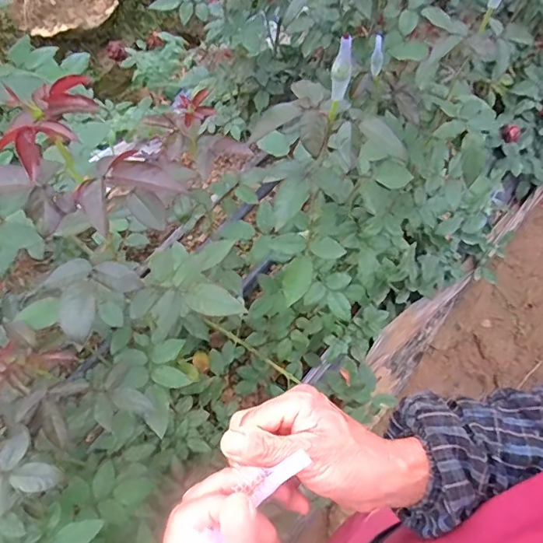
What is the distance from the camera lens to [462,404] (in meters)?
0.342

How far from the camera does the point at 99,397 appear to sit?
20.68 inches

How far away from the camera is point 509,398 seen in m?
0.355

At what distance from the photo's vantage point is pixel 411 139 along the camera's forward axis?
27.18 inches

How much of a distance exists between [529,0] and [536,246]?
2.233 feet

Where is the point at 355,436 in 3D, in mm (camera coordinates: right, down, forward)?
(54, 105, 318)

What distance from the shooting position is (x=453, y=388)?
1.318 m

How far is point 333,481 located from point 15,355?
0.292m

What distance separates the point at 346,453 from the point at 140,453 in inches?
17.60

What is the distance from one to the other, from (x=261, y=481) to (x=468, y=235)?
1078 mm

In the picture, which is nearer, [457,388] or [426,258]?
[426,258]

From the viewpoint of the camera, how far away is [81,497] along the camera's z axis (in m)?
0.629

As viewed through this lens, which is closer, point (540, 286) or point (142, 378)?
point (142, 378)

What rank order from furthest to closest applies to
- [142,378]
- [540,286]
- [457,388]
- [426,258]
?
1. [540,286]
2. [457,388]
3. [426,258]
4. [142,378]

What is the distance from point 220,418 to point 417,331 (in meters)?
0.596

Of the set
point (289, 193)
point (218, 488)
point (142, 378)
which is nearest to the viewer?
point (218, 488)

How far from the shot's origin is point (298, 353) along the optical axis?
1040 mm

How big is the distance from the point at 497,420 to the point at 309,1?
584mm

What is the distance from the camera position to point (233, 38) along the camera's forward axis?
3.343 ft

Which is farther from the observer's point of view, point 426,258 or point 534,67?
point 534,67

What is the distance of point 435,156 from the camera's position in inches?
29.01

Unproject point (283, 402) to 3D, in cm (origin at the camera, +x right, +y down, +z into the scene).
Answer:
(0.8, 8.8, 33.3)

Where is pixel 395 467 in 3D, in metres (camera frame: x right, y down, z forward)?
(0.078, 0.124, 0.314)
